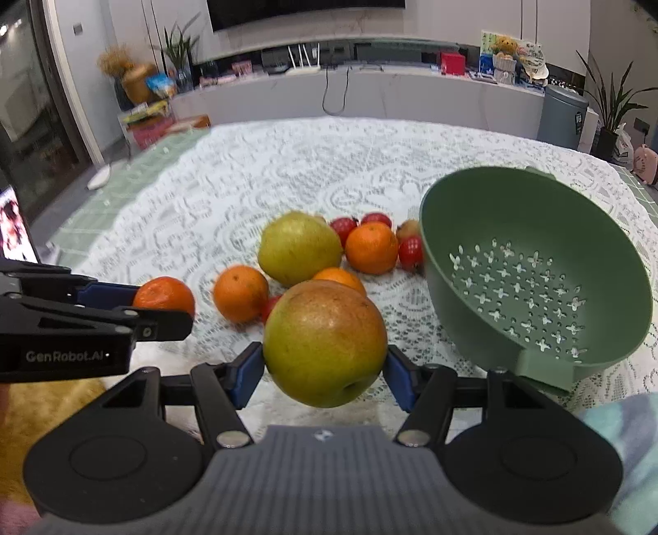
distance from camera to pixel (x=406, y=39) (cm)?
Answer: 139.4 centimetres
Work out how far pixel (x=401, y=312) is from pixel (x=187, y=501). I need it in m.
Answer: 0.222 metres
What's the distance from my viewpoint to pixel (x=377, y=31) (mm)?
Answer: 1368 millimetres
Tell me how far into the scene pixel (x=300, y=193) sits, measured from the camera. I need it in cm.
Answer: 37.9 centimetres
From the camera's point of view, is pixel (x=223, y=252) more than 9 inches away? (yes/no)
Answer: yes
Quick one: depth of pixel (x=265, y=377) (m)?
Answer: 0.215 metres
